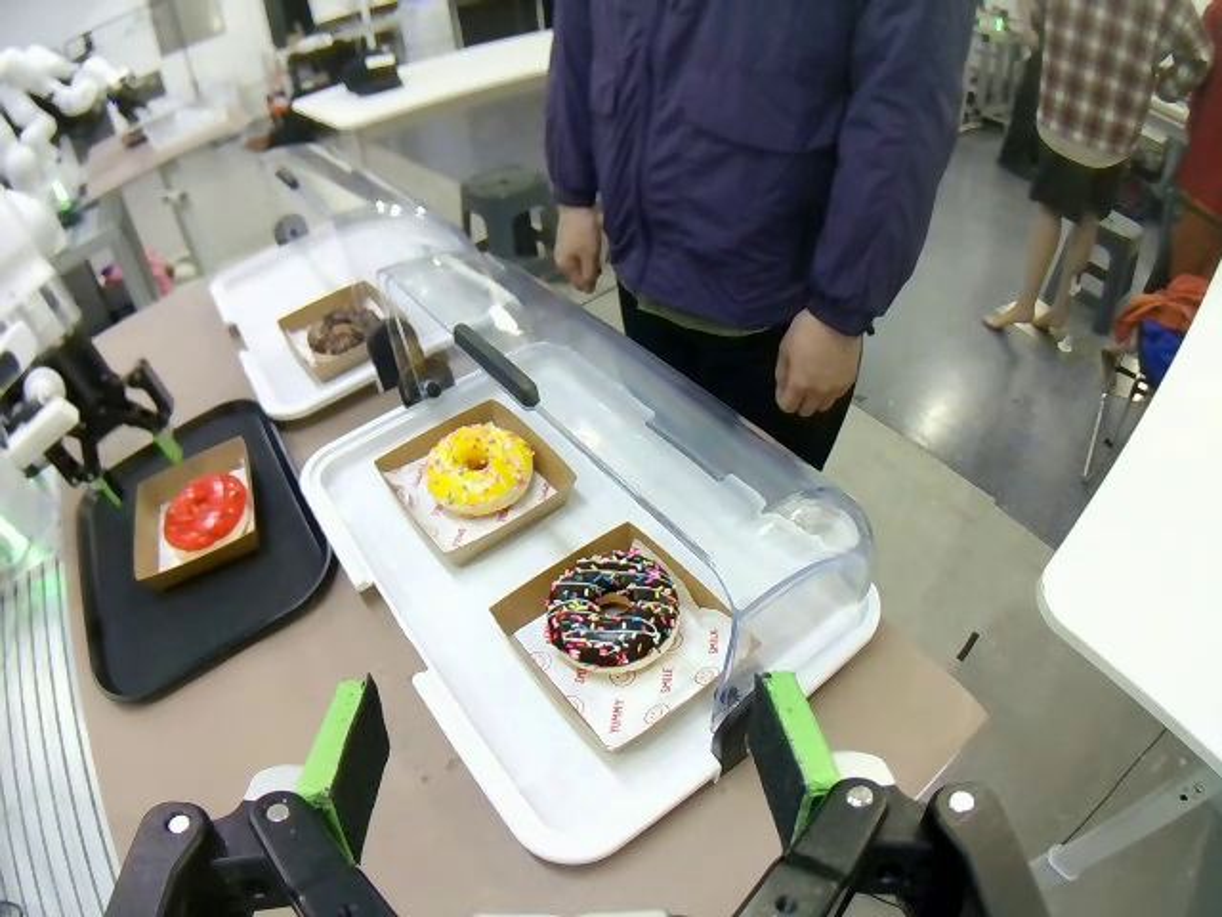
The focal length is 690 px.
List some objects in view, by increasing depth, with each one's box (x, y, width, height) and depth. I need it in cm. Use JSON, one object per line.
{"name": "clear plastic display cover", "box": [380, 252, 493, 476], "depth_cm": 37.3}
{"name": "white tray", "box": [302, 344, 578, 520], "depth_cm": 40.8}
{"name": "chocolate donut with sprinkles", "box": [546, 550, 134, 122], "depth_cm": 46.7}
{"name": "white table", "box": [1033, 279, 189, 607], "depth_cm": 47.5}
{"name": "cardboard food tray", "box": [491, 523, 240, 228], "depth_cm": 49.9}
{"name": "black tray", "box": [76, 401, 258, 300], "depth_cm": 51.1}
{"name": "cardboard food tray", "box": [374, 399, 201, 166], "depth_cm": 56.3}
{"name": "red donut", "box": [164, 474, 84, 78], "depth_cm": 57.4}
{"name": "yellow donut", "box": [426, 422, 107, 94], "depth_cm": 59.9}
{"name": "cardboard food tray", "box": [134, 437, 126, 153], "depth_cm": 64.7}
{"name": "brown chocolate donut", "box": [307, 308, 73, 47], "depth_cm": 77.2}
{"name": "cardboard food tray", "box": [277, 281, 113, 101], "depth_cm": 81.9}
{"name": "white tray", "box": [210, 220, 243, 200], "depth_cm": 92.2}
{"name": "gray plastic stool", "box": [1044, 212, 100, 122], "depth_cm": 184.5}
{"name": "white table", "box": [292, 31, 260, 103], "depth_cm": 188.1}
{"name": "gray plastic stool", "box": [460, 166, 98, 111], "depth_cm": 246.3}

